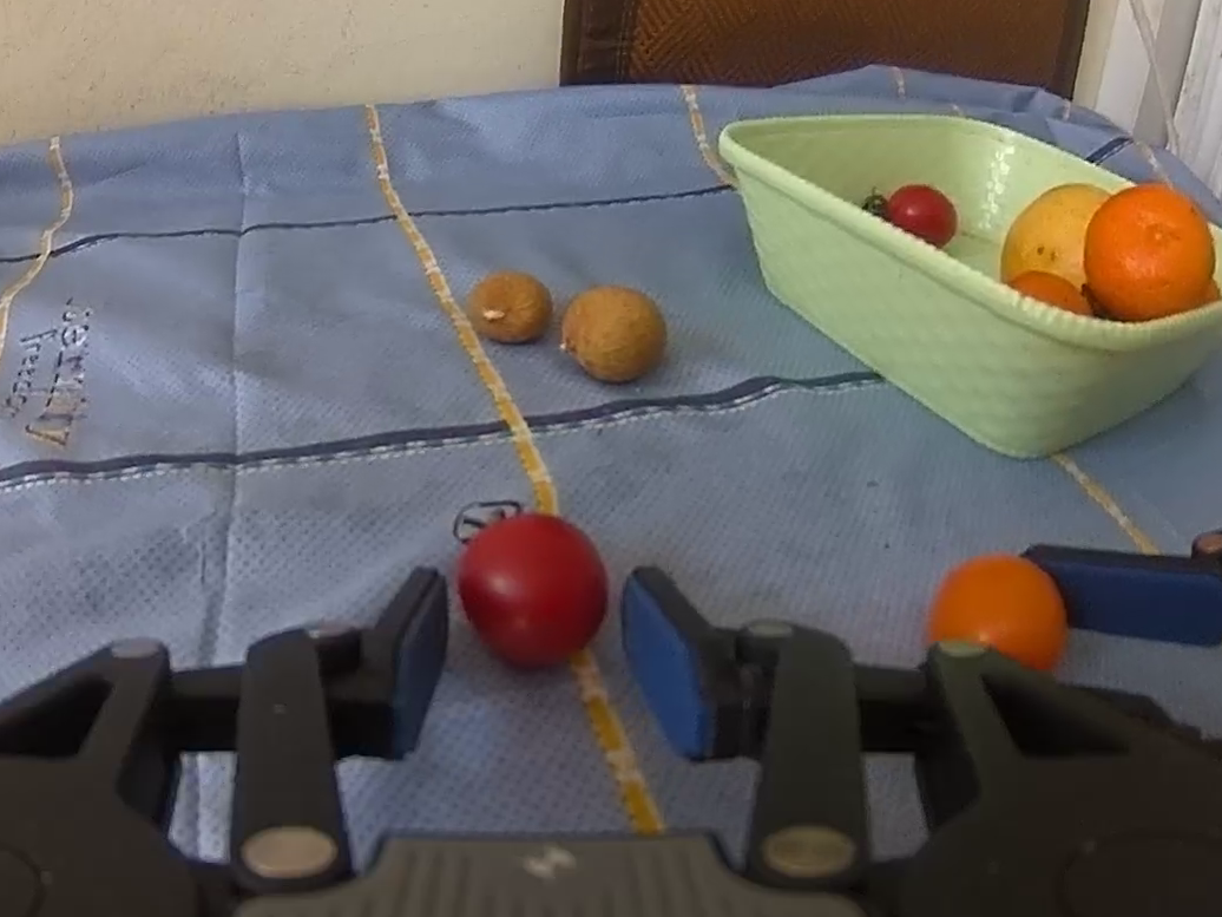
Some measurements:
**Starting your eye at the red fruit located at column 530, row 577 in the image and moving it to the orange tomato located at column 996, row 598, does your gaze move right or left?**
Right.

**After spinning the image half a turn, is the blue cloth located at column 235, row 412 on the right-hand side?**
Yes.

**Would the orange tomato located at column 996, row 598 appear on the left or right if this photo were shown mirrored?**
Left.

